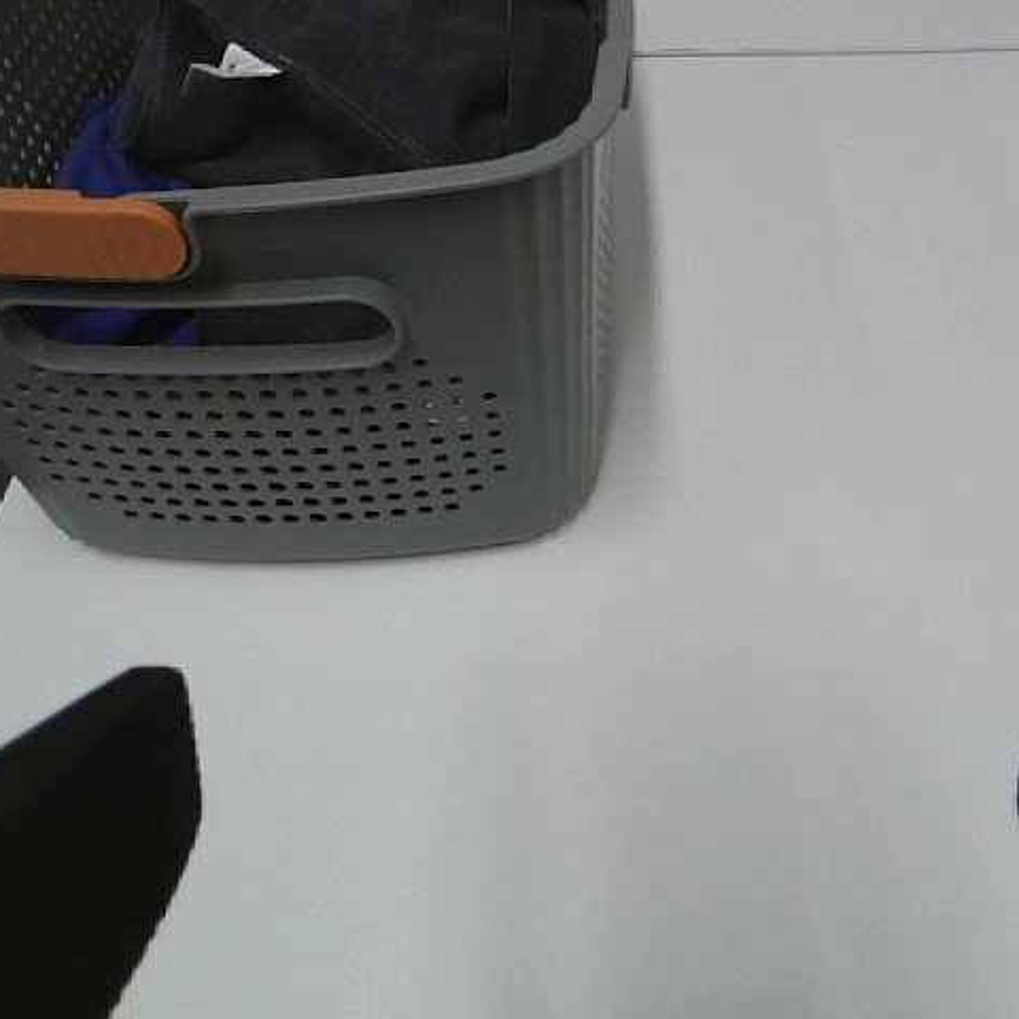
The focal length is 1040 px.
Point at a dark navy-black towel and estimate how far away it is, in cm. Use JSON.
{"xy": [393, 73], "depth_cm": 44.8}
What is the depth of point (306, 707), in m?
0.39
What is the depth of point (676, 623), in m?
0.42
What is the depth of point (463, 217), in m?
0.30
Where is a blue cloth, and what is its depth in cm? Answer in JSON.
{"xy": [94, 162], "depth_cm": 47.3}
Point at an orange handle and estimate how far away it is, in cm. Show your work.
Position in the image: (54, 228)
Edges: (60, 278), (63, 189)
Span in pixels = √((63 - 60)² + (278 - 189)²) = 89 px
Actual span ≈ 2.5 cm
Distance from the camera = focal length · actual span / span in pixels = 1040 · 2.5 / 89 = 29.2 cm
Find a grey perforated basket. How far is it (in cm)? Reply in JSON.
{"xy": [300, 438], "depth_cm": 36.7}
